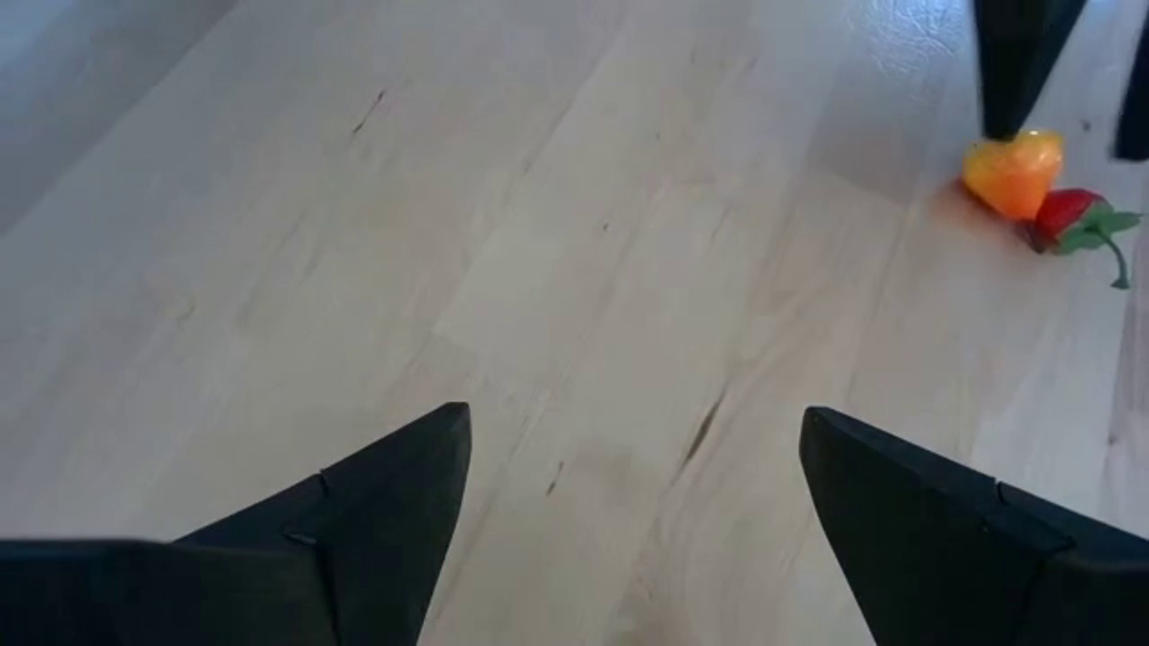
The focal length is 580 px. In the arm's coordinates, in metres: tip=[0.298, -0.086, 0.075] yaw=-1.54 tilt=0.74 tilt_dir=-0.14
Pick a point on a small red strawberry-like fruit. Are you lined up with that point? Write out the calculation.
Small red strawberry-like fruit: at (1079, 221)
Going straight down, the gripper lands at: (574, 483)
Error right in the image ≈ 0.194 m
Error up in the image ≈ 0.097 m
Image right, in the arm's axes = (cos(yaw), sin(yaw)) = (cos(-1.54), sin(-1.54)) = (0.031, -1.000)
Image up, in the arm's axes = (-sin(yaw), cos(yaw)) = (1.000, 0.031)
Move = error right × image right + error up × image up = 0.194 × (0.031, -1.000) + 0.097 × (1.000, 0.031) = (0.103, -0.191) m
Goal = tip + move = (0.298, -0.086) + (0.103, -0.191) = (0.401, -0.277) m
Distance to move = √(0.103² + (-0.191)²) = 0.217 m
Lined up (within 0.02 m)? 0.217 ≥ 0.02, so no
